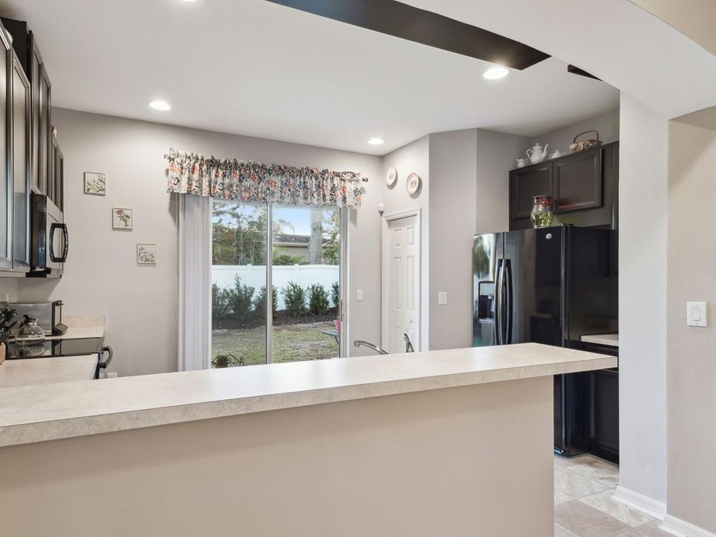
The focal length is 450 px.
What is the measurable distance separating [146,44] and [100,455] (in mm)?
2487

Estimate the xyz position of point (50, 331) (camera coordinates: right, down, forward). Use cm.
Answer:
(-237, 48, 327)

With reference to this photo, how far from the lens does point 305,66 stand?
299 cm

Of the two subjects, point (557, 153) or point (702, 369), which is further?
point (557, 153)

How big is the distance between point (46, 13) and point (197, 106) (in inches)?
55.0

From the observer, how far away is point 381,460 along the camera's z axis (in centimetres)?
141

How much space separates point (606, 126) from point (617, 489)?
2.82 metres

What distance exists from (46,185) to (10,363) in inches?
41.0

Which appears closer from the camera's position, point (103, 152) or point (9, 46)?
point (9, 46)

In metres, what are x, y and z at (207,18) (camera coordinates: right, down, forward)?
(-0.81, -1.32, 2.38)

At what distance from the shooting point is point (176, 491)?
108 centimetres

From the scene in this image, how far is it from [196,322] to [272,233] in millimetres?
1191

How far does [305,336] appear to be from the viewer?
4.81 meters

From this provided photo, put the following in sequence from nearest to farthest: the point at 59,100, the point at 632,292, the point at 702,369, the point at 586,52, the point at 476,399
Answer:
the point at 476,399 < the point at 586,52 < the point at 702,369 < the point at 632,292 < the point at 59,100

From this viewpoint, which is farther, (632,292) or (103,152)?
(103,152)

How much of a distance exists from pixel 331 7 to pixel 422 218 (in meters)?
2.51

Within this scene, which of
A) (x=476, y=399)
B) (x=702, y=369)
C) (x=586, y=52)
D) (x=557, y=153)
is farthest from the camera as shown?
(x=557, y=153)

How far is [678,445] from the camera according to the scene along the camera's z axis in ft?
7.88

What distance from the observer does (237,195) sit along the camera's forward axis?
429 cm

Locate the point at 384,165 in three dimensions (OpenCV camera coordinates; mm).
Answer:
(285, -1158, 5209)

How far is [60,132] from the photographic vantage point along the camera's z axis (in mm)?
3580

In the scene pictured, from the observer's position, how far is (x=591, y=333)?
12.0ft

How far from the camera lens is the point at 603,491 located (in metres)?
2.89
